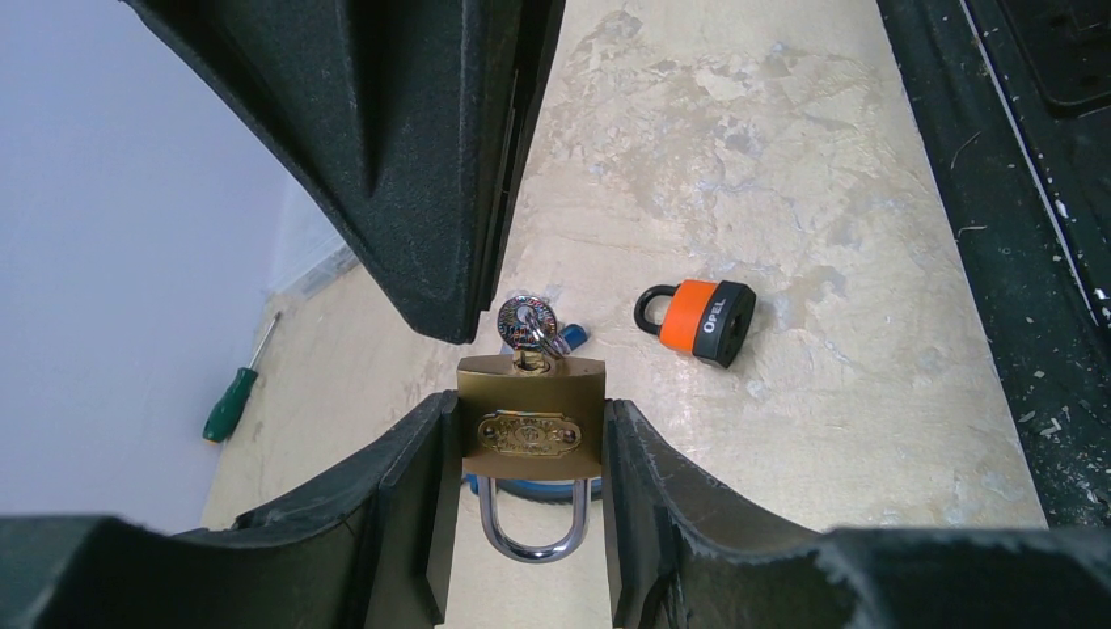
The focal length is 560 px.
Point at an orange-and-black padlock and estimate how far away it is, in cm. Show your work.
Position in the image: (708, 317)
Edges: (679, 350), (704, 282)
Apparent size = sqrt((704 - 679)^2 + (350 - 282)^2) = 72 px
Physical size ≈ 4.1 cm
Depth = focal length * physical size / apparent size = 560 * 4.1 / 72 = 31.9 cm
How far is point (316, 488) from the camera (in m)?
0.09
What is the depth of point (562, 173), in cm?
46.1
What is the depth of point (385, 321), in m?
0.53
